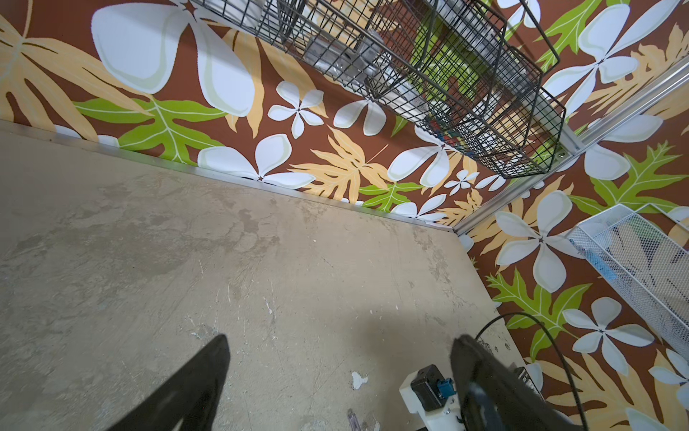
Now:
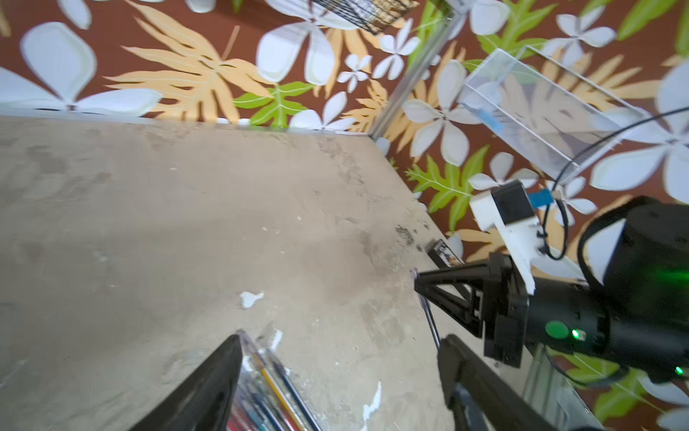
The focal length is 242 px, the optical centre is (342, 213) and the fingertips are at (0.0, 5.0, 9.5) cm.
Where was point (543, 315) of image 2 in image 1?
out of view
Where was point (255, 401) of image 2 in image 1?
out of view
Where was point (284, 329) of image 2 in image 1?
[381, 422]
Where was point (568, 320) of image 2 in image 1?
out of view
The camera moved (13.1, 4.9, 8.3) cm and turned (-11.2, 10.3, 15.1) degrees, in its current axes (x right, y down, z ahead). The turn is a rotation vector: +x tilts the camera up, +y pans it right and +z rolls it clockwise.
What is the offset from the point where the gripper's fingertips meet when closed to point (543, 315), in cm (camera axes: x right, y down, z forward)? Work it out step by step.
Same point in image 1: out of view, so can't triangulate
Depth by eye ≈ 20.9 cm
Right of the camera ≈ 17.4 cm
Down from the camera ≈ 8.3 cm
From the fingertips = (right, down, depth) − fingertips = (17.4, 8.3, 20.9) − (0.0, 5.0, 9.5) = (17.4, 3.3, 11.4) cm
Between the fingers? no
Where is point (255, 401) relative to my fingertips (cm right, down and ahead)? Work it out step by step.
Same point in image 1: out of view, so can't triangulate
Depth by eye ≈ 26.2 cm
Right of the camera ≈ -9.5 cm
Down from the camera ≈ 19.1 cm
From the fingertips = (right, down, depth) − fingertips = (-9.5, 19.1, 26.2) − (0.0, 5.0, 9.5) = (-9.5, 14.1, 16.7) cm
Between the fingers? no
